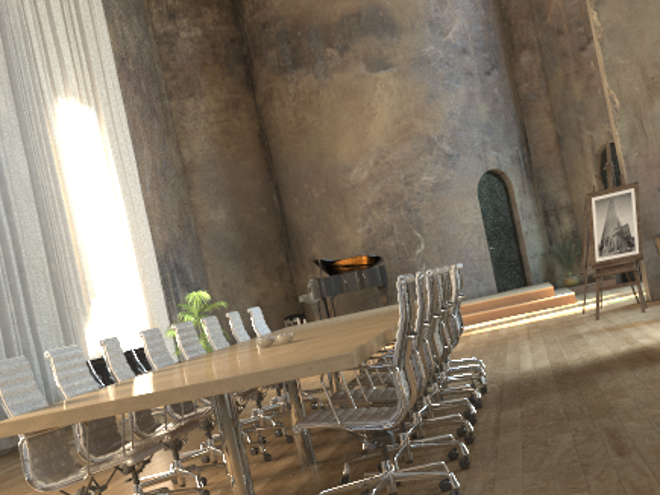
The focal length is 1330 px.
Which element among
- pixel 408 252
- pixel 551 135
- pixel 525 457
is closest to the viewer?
pixel 525 457

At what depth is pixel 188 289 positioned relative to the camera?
24118mm

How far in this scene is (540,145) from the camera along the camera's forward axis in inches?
1047

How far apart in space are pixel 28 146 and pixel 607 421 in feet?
36.0

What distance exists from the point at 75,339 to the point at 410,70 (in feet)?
34.3

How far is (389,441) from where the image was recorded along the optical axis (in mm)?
5932

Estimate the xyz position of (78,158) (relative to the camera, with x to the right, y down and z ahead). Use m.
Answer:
(-3.55, -1.25, 18.72)

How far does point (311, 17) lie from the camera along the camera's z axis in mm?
25391

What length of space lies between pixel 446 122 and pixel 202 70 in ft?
16.0

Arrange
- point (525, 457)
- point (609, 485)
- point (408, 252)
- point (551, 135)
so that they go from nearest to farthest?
point (609, 485) → point (525, 457) → point (408, 252) → point (551, 135)

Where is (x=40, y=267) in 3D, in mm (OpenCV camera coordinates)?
(-3562, 247, 16205)

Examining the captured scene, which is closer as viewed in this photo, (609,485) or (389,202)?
(609,485)

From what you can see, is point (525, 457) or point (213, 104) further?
point (213, 104)

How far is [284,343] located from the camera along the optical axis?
8.05 m

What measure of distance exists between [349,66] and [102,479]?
16.3 metres

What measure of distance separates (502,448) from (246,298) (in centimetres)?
1899

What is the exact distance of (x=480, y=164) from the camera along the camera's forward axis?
25304mm

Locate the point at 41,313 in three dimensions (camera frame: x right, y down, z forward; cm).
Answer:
(-349, 79, 1593)

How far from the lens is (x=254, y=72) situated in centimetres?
2700

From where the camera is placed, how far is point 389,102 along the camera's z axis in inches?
986

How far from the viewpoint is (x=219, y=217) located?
85.1 feet

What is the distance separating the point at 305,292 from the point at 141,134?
518cm

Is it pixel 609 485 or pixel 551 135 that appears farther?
pixel 551 135
